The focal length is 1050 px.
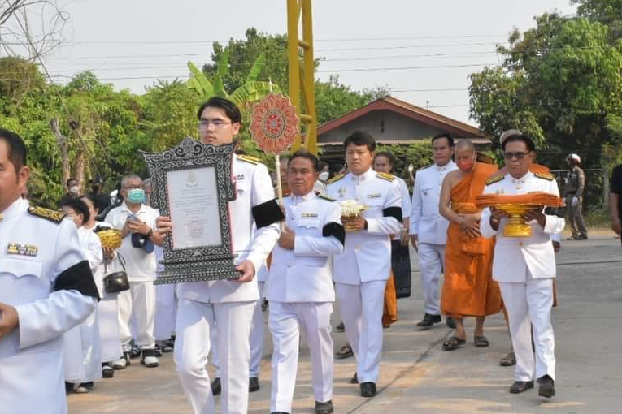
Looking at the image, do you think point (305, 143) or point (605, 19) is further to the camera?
point (605, 19)

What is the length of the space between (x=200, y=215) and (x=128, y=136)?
37314 mm

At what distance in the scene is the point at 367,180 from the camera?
9049mm

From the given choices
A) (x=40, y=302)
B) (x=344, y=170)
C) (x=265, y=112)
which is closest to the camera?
(x=40, y=302)

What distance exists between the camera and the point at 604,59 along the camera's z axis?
3268cm

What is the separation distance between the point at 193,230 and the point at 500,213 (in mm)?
2926

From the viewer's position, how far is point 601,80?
33.0 metres

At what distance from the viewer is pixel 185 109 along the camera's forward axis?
3635 centimetres

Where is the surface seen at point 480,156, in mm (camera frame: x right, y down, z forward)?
(1768, -530, 10995)

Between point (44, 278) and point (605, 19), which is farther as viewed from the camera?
point (605, 19)

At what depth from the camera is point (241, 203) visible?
615 cm

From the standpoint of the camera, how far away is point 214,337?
643 centimetres

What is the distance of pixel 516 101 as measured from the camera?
33499 millimetres

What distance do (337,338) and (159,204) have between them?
580cm

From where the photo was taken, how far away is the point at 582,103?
3313 cm

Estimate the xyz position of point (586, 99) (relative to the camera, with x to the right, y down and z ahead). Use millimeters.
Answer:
(8584, -3361, 33068)

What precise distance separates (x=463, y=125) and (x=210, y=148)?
31607 millimetres

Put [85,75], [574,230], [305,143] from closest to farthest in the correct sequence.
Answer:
[305,143] < [574,230] < [85,75]

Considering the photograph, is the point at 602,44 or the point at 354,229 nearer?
the point at 354,229

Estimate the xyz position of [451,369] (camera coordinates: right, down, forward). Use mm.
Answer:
(1233, 1432, 9264)

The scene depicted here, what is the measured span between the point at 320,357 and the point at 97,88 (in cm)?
3898

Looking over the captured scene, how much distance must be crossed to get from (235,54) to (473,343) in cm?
5962

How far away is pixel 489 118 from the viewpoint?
33902mm
